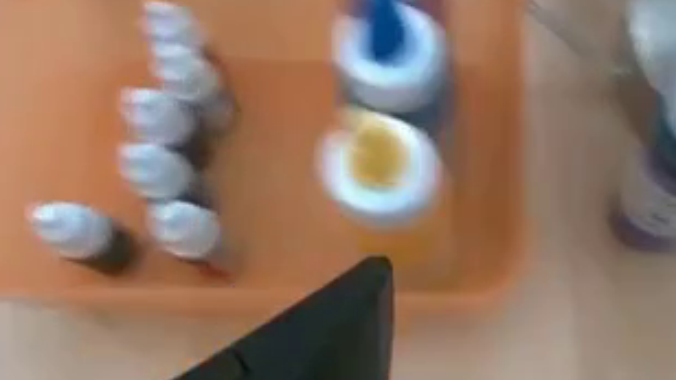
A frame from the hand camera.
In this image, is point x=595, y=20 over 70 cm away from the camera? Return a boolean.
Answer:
False
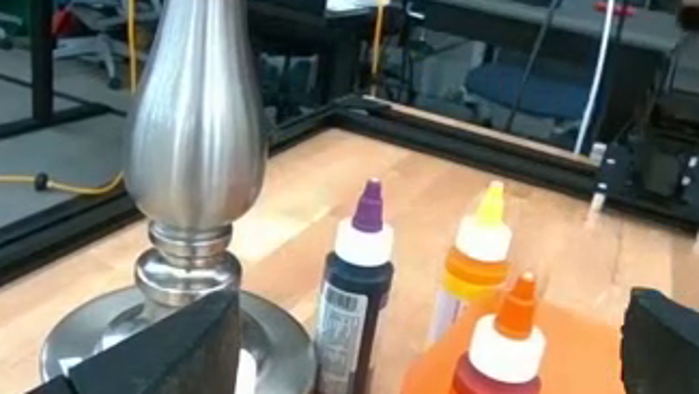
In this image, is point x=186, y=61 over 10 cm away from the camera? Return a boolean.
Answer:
True
